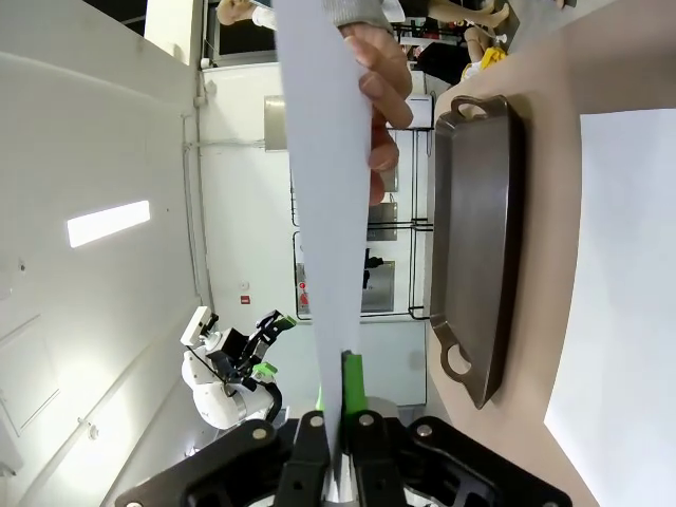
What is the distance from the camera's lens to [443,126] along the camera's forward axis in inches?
23.75

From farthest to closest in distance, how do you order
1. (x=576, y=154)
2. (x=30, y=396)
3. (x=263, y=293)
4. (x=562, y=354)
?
1. (x=263, y=293)
2. (x=30, y=396)
3. (x=562, y=354)
4. (x=576, y=154)

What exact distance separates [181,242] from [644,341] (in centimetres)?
411.2

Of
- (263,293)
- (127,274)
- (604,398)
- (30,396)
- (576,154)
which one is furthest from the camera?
(263,293)

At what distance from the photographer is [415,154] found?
157.71 inches

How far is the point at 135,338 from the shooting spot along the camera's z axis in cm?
280.5

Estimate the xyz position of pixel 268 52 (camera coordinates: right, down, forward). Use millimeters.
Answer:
(-813, -2397, 3774)

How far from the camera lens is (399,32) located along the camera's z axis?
93.54 inches

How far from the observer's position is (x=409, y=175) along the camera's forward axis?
4087 mm

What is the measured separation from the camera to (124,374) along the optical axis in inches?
99.95

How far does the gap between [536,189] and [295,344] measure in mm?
4407

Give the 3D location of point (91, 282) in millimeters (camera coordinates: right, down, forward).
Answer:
(-1711, 117, 2219)

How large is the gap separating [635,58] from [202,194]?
14.574 ft

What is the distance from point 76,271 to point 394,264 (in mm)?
3331

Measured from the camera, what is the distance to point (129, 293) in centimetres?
273.9

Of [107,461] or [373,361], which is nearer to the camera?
[107,461]

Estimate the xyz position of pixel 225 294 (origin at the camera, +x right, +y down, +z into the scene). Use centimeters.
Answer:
(-141.8, 35.3, 452.6)

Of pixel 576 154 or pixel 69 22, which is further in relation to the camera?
pixel 69 22

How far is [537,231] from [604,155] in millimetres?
132

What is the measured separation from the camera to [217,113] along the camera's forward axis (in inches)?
154.18

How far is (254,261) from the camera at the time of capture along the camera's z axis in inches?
172.45

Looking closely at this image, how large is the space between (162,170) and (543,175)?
11.808 ft

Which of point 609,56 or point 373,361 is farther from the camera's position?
point 373,361
